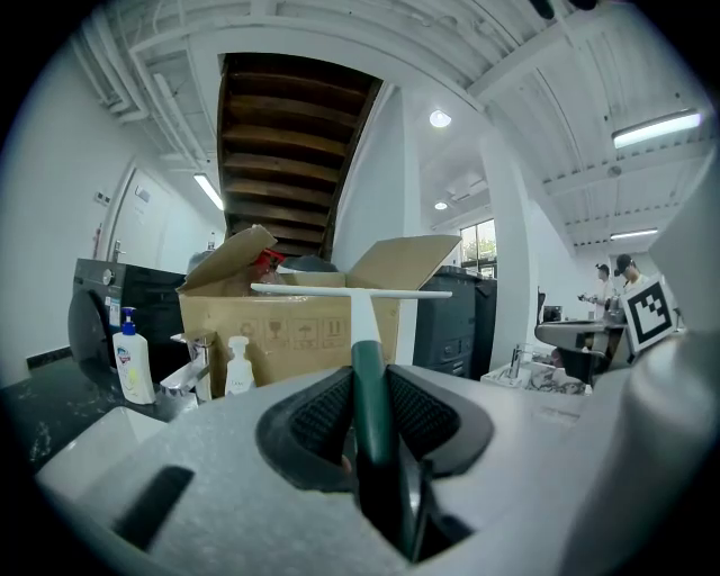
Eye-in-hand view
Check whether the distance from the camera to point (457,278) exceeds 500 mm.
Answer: yes
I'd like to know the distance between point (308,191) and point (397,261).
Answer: Somewhere around 156.2 cm.
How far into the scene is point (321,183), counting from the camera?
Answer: Maybe 157.0 cm.
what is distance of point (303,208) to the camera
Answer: Close to 181.9 cm.
